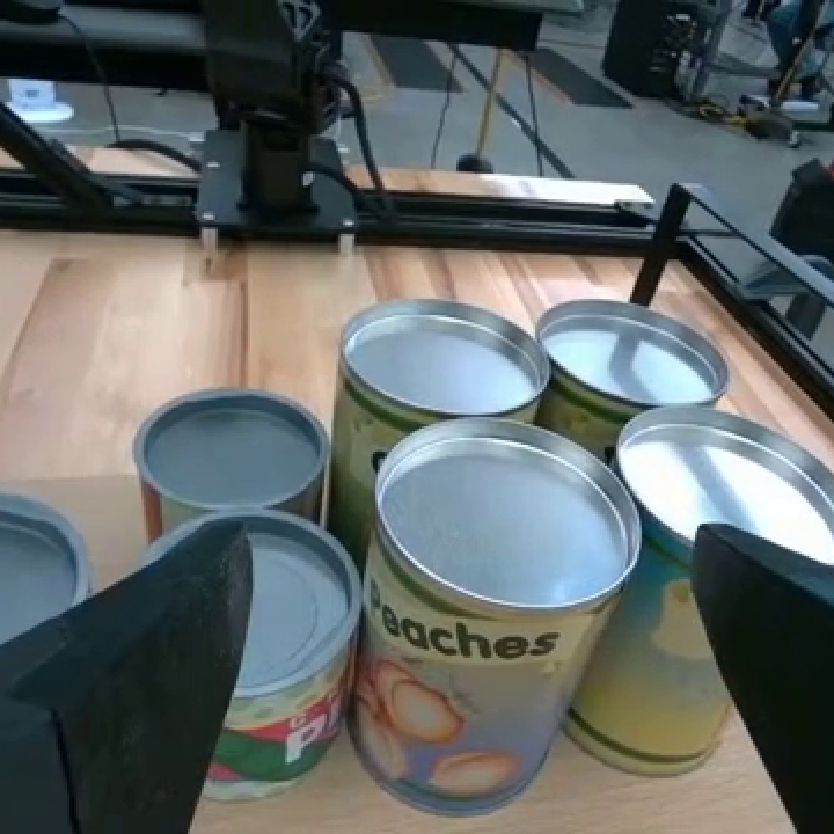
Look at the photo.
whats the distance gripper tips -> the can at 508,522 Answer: About 82 mm.
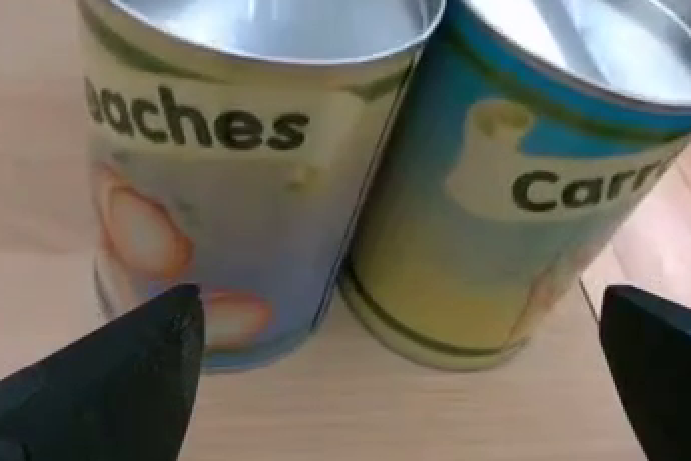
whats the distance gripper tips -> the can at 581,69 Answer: About 56 mm.
